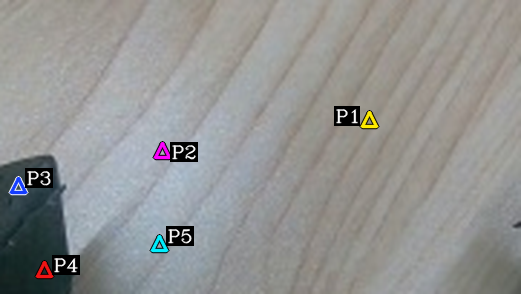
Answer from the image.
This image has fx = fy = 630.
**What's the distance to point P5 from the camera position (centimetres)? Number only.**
10.6

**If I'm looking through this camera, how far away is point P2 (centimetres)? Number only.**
11.6

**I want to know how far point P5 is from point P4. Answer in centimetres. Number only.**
2.6

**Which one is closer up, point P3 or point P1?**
point P3

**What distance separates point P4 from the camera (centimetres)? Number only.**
8.3

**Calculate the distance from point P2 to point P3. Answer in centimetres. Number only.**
3.7

